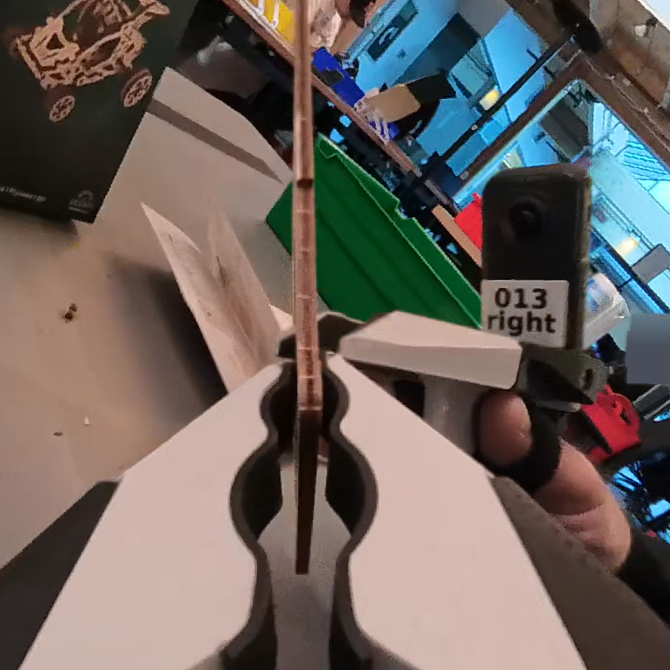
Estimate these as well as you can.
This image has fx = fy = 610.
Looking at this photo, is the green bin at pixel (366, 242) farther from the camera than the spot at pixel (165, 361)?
yep
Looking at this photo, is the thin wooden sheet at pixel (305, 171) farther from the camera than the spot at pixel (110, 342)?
nope
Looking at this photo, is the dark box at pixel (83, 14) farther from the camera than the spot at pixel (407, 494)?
yep
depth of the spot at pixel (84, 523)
8.2cm
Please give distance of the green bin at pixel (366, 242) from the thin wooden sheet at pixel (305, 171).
45.8cm
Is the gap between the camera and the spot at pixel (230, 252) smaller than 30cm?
nope
